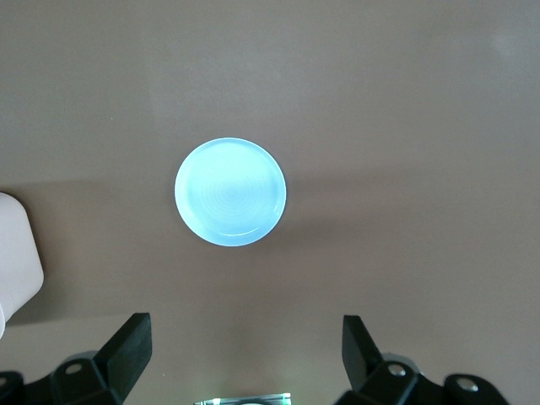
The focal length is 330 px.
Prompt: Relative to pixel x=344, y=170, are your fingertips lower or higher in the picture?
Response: lower

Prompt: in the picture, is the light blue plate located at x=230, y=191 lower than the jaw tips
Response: no

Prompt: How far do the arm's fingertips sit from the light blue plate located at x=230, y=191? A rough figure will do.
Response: 404mm

